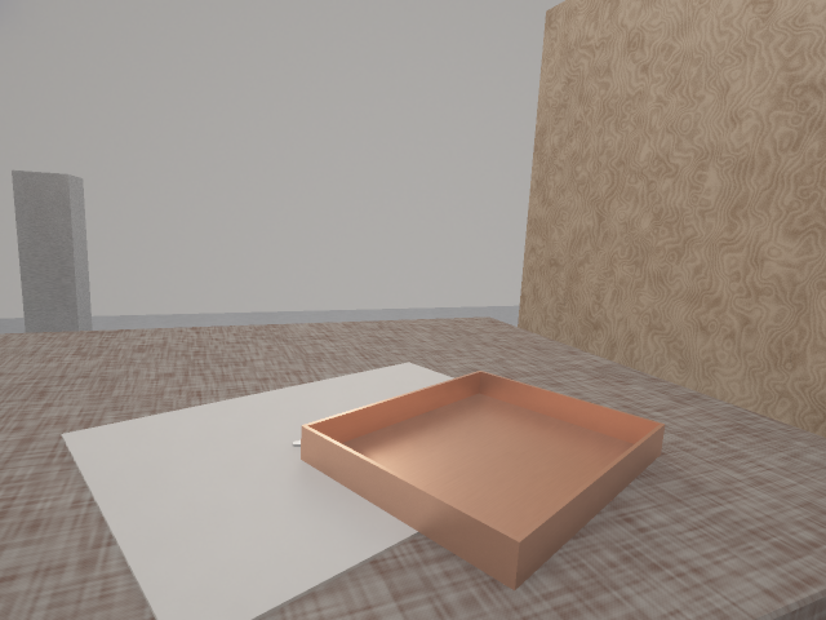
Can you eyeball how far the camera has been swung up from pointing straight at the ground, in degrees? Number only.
80
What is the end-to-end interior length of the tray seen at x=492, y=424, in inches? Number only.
8.3
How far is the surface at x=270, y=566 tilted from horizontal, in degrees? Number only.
0
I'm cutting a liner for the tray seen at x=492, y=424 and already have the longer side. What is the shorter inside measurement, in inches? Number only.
6.7
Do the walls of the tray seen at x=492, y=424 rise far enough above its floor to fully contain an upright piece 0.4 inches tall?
Yes
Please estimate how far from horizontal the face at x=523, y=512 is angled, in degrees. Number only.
0
